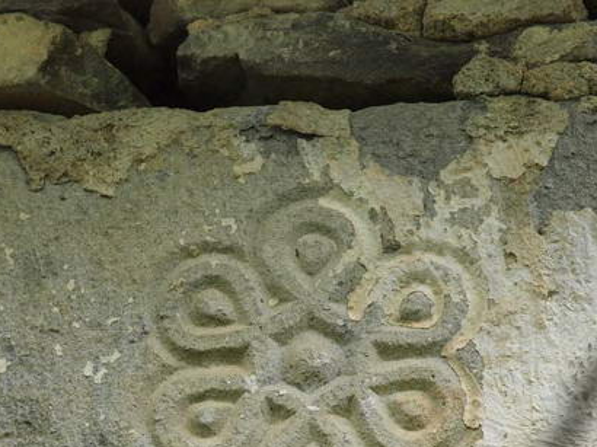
Question: The central carved circle at (312, 360) — how wide is it in reality? Answer in m.
Answer: Around 0.05 meters.

Question: How far does the camera sit from the central carved circle at (312, 360)? Answer in m.
Answer: Around 2.22 meters.

